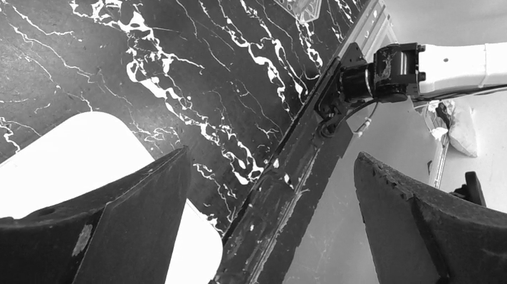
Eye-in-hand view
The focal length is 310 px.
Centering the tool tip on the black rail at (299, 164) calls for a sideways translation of 4.0 centimetres to the right.
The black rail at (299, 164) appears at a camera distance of 48.1 centimetres.
